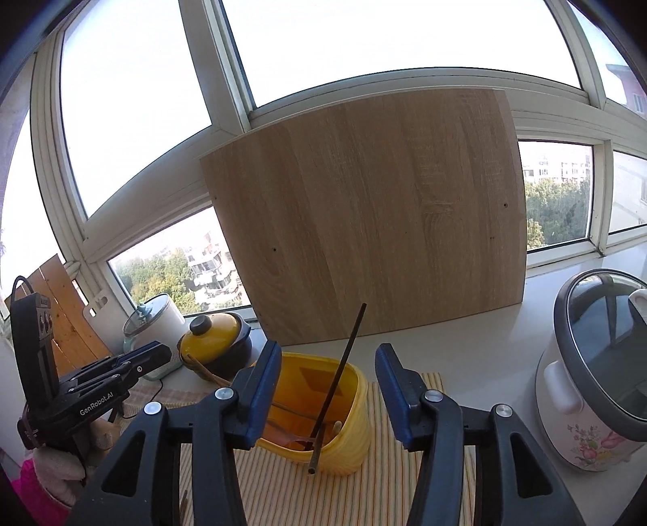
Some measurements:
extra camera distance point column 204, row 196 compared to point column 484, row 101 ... 0.180 meters
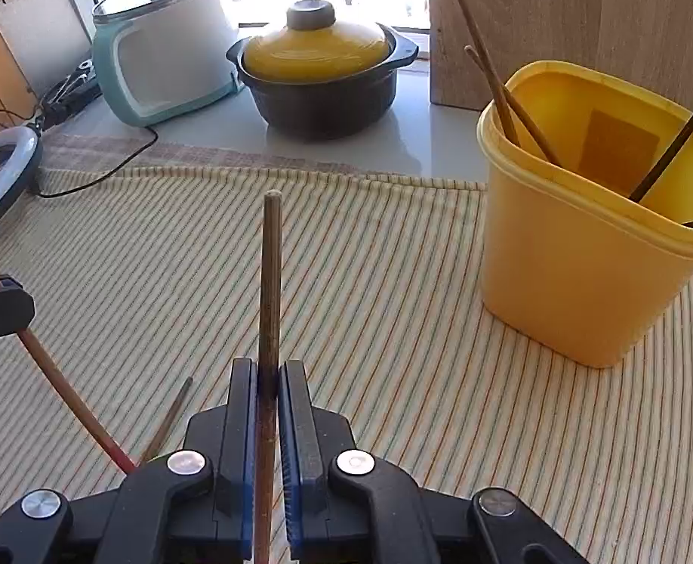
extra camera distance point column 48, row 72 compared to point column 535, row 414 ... 0.329 meters
